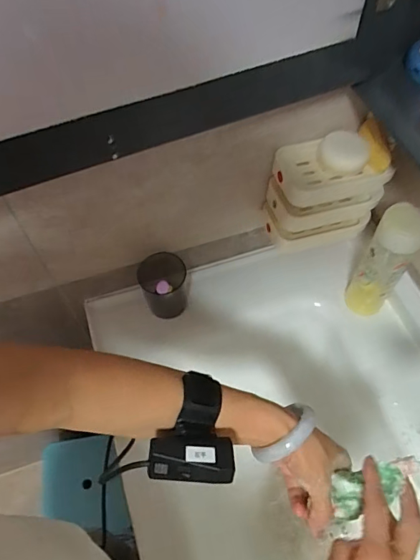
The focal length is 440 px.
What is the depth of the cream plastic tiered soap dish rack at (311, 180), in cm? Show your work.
Edges: (265, 194), (383, 194)
Actual span ≈ 16.6 cm
Apparent span = 383 − 265 = 118 px
Depth = focal length × actual span / apparent span = 440 × 16.6 / 118 = 61.9 cm
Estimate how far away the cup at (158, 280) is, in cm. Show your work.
Edges: (163, 251), (162, 319)
Actual span ≈ 10.3 cm
Apparent span = √((163 − 162)² + (319 − 251)²) = 68 px
Depth = focal length × actual span / apparent span = 440 × 10.3 / 68 = 66.6 cm
